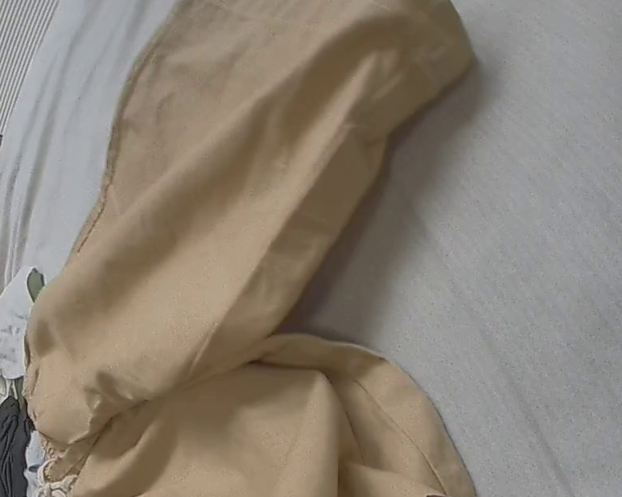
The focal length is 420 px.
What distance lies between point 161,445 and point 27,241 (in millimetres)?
495

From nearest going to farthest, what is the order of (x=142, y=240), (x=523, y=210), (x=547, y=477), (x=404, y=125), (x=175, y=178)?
(x=547, y=477), (x=523, y=210), (x=404, y=125), (x=175, y=178), (x=142, y=240)

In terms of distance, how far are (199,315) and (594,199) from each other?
5.29 inches

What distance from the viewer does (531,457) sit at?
109mm

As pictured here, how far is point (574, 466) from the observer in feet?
0.328

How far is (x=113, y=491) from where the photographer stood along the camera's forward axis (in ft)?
0.775

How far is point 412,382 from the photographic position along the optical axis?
0.452ft

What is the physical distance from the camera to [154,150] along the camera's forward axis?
265mm

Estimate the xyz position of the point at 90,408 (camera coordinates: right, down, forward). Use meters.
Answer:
(-0.128, 0.094, 0.211)

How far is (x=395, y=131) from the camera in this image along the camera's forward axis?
15.8 centimetres

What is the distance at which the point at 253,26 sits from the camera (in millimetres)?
219

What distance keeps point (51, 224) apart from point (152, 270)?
0.346m

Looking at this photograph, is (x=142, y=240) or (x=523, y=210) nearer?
(x=523, y=210)

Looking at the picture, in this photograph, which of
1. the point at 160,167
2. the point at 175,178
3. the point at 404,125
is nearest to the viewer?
the point at 404,125

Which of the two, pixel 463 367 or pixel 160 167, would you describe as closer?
pixel 463 367

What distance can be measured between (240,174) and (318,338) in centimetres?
7.1

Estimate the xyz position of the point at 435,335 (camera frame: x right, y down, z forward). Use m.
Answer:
(0.042, 0.028, 0.137)

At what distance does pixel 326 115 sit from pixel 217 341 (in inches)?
3.43

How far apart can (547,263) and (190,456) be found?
192 mm

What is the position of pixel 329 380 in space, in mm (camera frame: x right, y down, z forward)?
(8, 49, 151)

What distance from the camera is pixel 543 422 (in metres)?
0.109

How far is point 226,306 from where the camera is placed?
141 millimetres

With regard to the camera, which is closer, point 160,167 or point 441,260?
point 441,260
